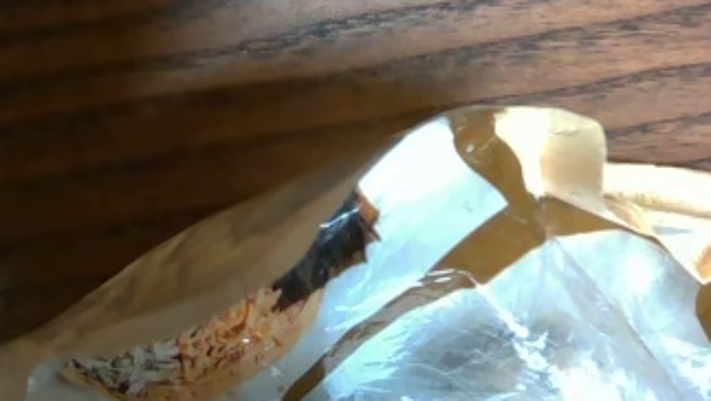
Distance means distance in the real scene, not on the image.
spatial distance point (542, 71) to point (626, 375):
4.2 centimetres
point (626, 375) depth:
10.0 centimetres
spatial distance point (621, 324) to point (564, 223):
1.6 centimetres
